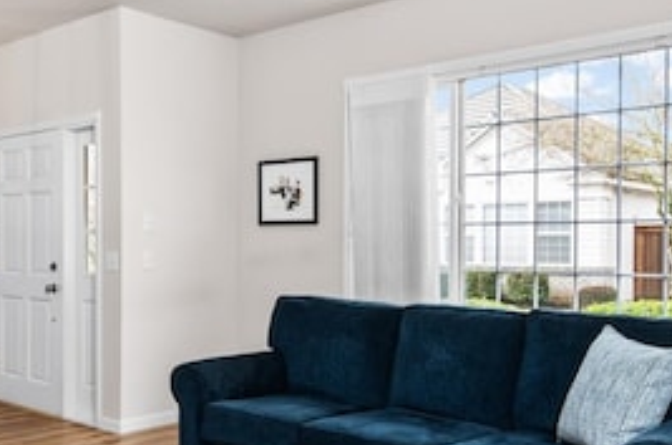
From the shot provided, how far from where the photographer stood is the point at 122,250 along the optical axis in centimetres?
487

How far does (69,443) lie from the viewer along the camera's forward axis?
15.1ft

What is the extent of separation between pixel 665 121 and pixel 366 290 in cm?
186

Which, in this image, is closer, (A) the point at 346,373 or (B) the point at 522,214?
(A) the point at 346,373

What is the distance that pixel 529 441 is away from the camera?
303 cm

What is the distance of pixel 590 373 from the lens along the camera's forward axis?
2.94 meters

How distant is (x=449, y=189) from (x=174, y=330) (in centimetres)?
197

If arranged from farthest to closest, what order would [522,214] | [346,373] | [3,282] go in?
[3,282], [522,214], [346,373]

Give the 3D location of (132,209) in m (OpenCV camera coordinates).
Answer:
(-1.29, -0.08, 4.92)

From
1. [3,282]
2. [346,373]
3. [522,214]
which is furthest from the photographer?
[3,282]

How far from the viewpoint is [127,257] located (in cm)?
490

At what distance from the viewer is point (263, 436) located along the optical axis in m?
3.30

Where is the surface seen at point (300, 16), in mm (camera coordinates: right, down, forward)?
(-251, -1325, 5258)

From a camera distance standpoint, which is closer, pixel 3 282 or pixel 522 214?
pixel 522 214

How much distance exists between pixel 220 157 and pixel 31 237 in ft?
4.90

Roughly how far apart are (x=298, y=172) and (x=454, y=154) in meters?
1.07

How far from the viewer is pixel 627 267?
423 centimetres

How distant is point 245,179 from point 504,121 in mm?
1858

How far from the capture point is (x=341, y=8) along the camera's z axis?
5122 millimetres

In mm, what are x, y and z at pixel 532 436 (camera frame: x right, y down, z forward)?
(724, 814, 3144)

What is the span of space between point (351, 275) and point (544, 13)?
184 cm

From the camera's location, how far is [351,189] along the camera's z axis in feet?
16.7

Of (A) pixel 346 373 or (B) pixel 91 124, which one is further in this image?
(B) pixel 91 124
